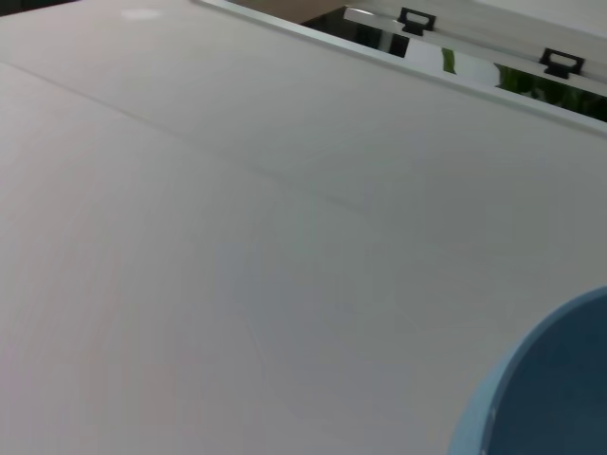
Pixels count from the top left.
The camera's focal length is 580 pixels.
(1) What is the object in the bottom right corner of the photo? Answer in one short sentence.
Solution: It is a light blue, rounded object with a curved rim, partly cut off by the edge of the photo.
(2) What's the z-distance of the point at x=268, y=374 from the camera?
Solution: 49.4 cm
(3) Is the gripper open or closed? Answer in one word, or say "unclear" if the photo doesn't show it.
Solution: Unclear
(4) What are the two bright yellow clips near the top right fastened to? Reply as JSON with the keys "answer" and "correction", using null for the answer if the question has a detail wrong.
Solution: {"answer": null, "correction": "The two clip-like pieces near the top right are black, not bright yellow."}
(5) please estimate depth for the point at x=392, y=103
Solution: 100.2 cm
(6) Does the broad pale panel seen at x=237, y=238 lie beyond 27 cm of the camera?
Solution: yep
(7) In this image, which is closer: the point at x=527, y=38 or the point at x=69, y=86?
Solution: the point at x=69, y=86
